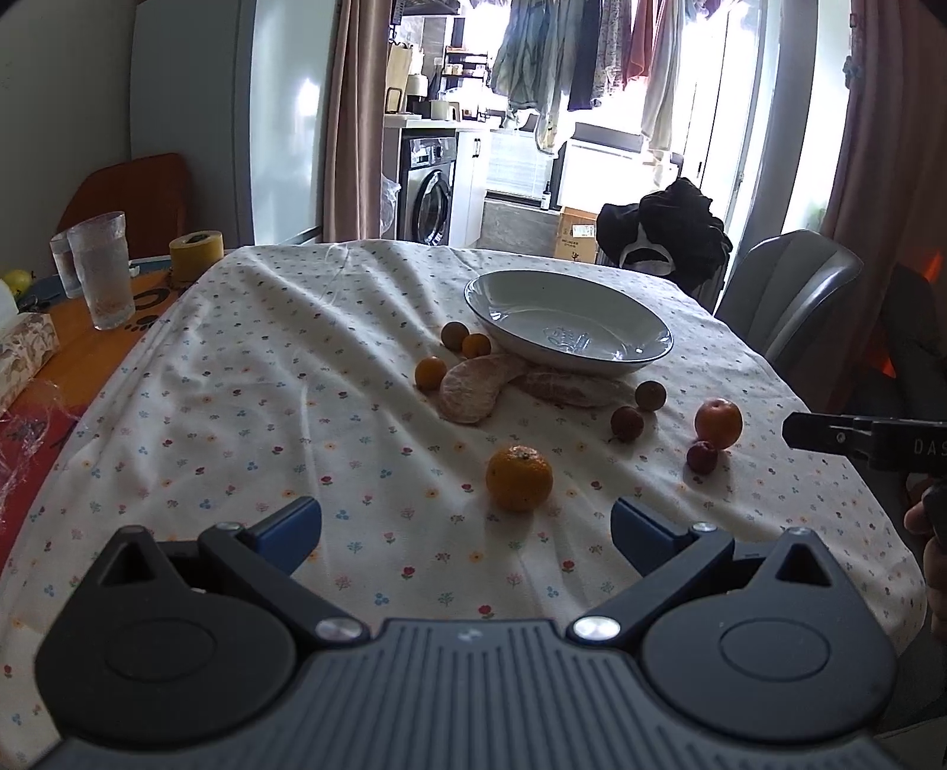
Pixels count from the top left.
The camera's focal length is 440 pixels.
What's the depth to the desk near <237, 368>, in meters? 0.342 meters
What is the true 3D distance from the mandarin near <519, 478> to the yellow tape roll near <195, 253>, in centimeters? 51.3 centimeters
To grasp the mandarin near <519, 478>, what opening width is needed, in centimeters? 3.9 centimeters
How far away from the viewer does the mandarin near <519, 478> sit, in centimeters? 24.5 centimeters
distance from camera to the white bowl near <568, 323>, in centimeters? 45.7 centimeters
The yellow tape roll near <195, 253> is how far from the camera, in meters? 0.483 meters
